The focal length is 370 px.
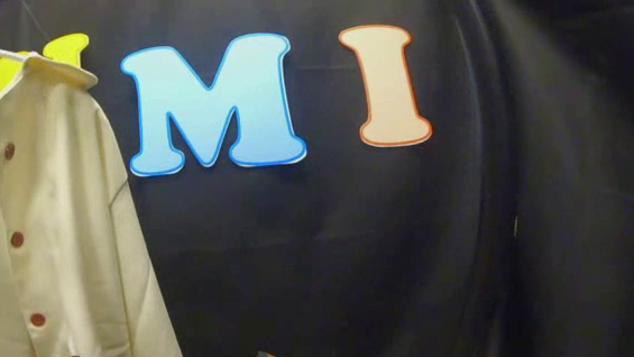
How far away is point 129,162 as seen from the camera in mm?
667

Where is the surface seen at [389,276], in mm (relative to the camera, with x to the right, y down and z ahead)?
(190, 254, 829)

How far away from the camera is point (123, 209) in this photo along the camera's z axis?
30.3cm

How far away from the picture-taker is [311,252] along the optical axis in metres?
0.77

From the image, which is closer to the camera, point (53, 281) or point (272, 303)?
point (53, 281)

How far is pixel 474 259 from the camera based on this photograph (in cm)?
84.3

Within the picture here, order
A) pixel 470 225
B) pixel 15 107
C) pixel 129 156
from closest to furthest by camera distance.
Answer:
1. pixel 15 107
2. pixel 129 156
3. pixel 470 225

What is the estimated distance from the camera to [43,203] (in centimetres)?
23.9

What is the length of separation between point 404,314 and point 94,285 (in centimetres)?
80.0

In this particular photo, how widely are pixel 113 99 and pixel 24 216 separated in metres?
0.51

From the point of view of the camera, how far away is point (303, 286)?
0.78 m

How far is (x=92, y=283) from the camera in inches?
10.11

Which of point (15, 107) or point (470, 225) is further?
point (470, 225)

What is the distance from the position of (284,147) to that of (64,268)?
53.5 centimetres

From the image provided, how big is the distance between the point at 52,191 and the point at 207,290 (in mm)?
555

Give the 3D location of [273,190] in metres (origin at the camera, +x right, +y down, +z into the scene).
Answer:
(-0.091, 0.028, 0.738)

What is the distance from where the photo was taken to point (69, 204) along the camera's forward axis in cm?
24.4

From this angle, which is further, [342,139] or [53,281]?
[342,139]

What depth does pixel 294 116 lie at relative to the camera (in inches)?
28.92

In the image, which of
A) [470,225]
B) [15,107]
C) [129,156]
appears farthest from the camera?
[470,225]

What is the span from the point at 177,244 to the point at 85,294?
0.47 meters

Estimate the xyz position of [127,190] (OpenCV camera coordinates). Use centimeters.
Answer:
(-18.1, 1.1, 30.9)

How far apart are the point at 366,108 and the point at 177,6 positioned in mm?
478
